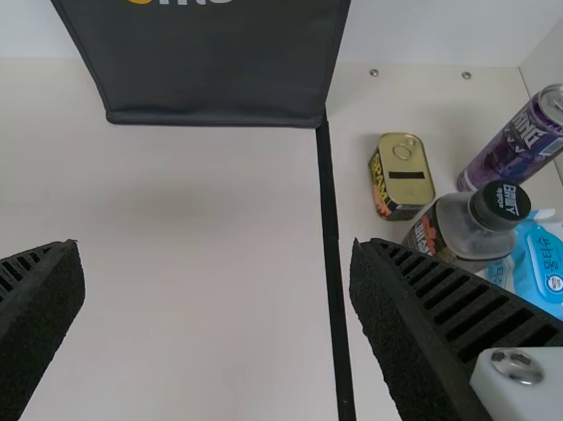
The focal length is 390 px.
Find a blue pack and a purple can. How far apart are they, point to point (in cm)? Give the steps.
Blue pack: at (538, 270), depth ≈ 37.3 cm
Purple can: at (519, 140), depth ≈ 40.7 cm
Difference across the image ≈ 13.2 cm
Depth difference = 40.7 − 37.3 = 3.4 cm
Straight-line distance = √(difference across the image² + depth difference²) = √(13.2² + 3.4²) = 13.6 cm
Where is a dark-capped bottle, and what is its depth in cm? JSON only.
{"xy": [474, 226], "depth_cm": 33.9}
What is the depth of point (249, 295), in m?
0.444
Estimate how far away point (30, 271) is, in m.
0.092
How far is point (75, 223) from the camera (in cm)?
47.9
